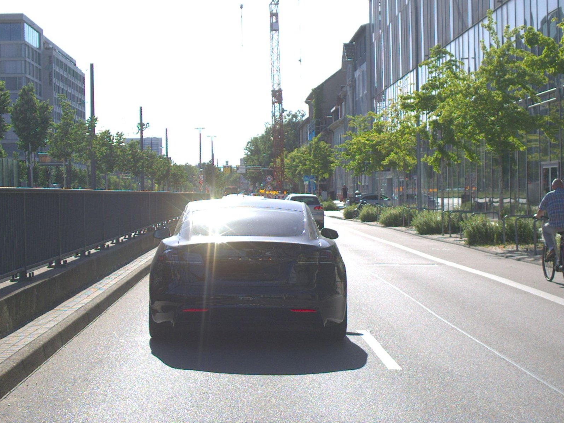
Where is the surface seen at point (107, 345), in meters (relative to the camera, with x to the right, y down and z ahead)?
(-1.67, 1.28, 11.56)

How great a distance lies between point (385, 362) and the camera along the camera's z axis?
424 inches

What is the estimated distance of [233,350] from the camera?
1135 cm

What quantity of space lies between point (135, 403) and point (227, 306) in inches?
98.3

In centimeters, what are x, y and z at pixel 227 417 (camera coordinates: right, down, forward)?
(-36, 135, 796)

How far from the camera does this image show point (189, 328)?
1095 centimetres

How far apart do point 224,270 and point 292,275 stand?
62 cm

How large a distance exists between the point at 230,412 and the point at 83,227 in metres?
9.40

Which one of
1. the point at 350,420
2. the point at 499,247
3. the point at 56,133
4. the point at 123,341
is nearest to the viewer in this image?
the point at 350,420

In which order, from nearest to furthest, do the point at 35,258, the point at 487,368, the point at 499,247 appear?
1. the point at 487,368
2. the point at 35,258
3. the point at 499,247

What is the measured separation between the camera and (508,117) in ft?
111

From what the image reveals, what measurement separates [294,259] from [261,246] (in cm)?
34

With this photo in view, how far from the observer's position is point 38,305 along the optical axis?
12.4 metres

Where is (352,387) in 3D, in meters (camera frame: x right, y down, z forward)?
(0.54, 1.35, 9.35)

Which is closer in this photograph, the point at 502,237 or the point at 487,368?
the point at 487,368

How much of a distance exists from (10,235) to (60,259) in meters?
3.29

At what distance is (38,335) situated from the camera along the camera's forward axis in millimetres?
11084

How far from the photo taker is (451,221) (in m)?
44.3

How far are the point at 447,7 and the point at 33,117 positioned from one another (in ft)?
82.2

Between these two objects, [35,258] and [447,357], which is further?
[35,258]

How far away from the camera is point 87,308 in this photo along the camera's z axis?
45.0ft

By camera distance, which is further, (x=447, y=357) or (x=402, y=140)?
(x=402, y=140)

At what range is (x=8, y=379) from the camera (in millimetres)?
8686
